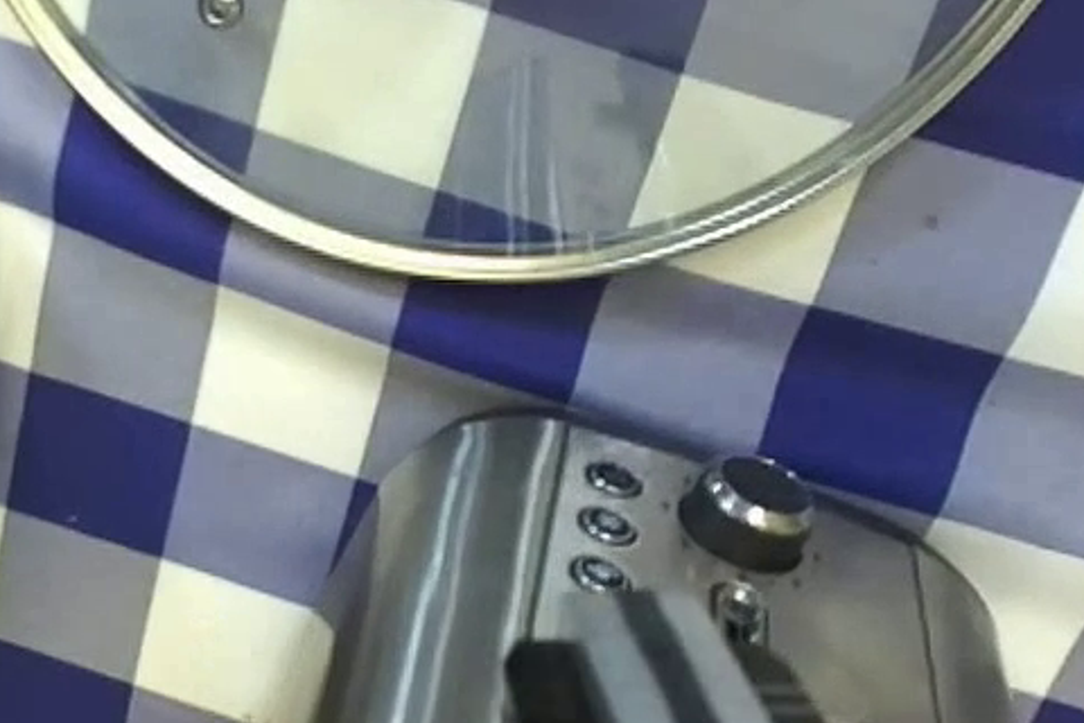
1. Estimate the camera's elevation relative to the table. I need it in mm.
378 mm
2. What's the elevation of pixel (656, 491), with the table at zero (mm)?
39 mm
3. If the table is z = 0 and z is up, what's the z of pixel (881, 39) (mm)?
0 mm
